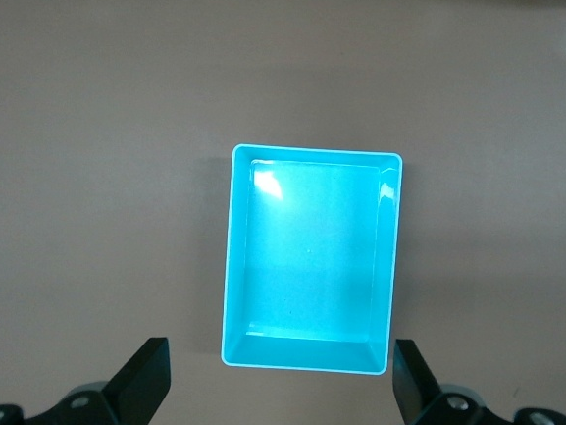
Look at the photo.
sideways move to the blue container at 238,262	3.8 inches to the left
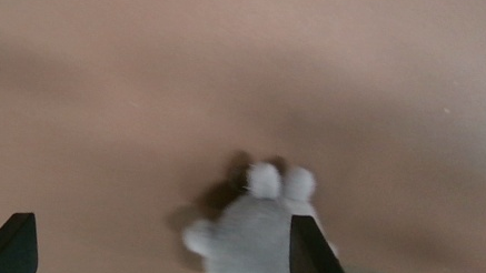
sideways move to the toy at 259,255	2.1 inches to the right
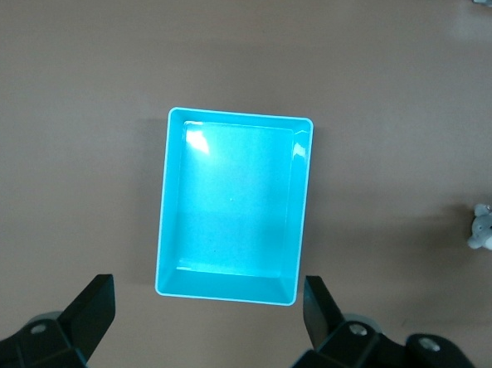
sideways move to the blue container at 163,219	4.1 inches to the left
